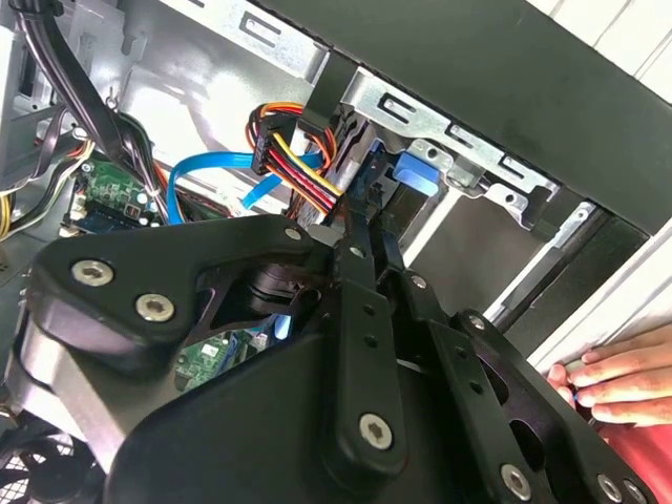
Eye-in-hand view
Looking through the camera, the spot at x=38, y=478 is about 12.6 in away.
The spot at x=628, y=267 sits 14.3 in from the camera.
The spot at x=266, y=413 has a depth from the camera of 2.6 in.
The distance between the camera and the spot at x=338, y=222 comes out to 5.7 in.
